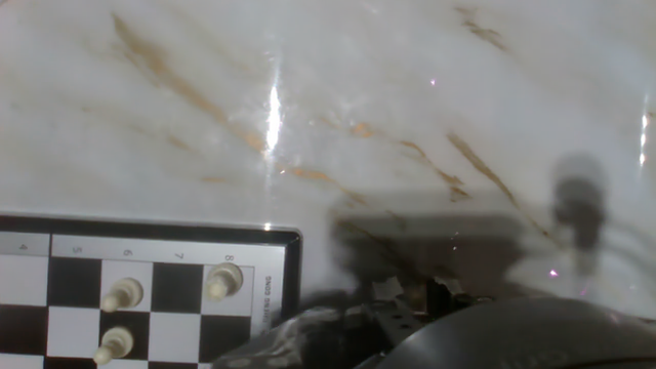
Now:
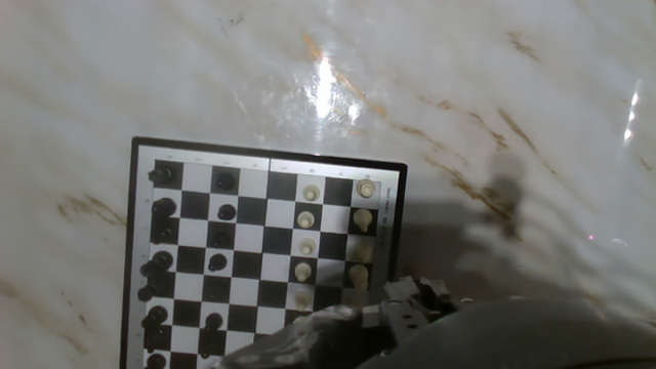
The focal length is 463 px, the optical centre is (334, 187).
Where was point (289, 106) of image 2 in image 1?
[95, 139]
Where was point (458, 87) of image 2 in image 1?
[382, 100]
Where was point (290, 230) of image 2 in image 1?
[92, 362]
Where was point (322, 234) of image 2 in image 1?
[152, 365]
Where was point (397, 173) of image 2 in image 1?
[282, 250]
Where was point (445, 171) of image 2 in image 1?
[369, 240]
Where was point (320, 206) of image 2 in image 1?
[145, 315]
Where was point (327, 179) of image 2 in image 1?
[156, 267]
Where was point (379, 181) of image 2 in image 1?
[251, 266]
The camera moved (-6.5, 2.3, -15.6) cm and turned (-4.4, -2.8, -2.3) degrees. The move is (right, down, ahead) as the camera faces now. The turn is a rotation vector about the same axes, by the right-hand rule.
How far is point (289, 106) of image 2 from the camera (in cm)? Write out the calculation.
Match in image 1: (95, 139)
Lens distortion: small
Without the rotation = (95, 139) rotated by (4.4, 2.8, 2.3) degrees = (123, 95)
Shift in x = 123 − 289 = -166 px
Pixels from centre = 123 − 334 = -211 px
Depth = (focal length × move right − pixels from centre × move ahead) ÷ shift = (463 × (-6.5) − (-211) × (-15.6)) ÷ (-166) = (-3009.5 − 3291.6) ÷ (-166) = -6301.1 ÷ (-166) = 38.0 cm
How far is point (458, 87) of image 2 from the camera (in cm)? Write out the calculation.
Match in image 1: (382, 100)
Lens distortion: small
Without the rotation = (382, 100) rotated by (4.4, 2.8, 2.3) degrees = (410, 64)
Shift in x = 410 − 458 = -48 px
Pixels from centre = 410 − 334 = 76 px
Depth = (focal length × move right − pixels from centre × move ahead) ÷ shift = (463 × (-6.5) − 76 × (-15.6)) ÷ (-48) = (-3009.5 − (-1185.6)) ÷ (-48) = -1823.9 ÷ (-48) = 38.0 cm
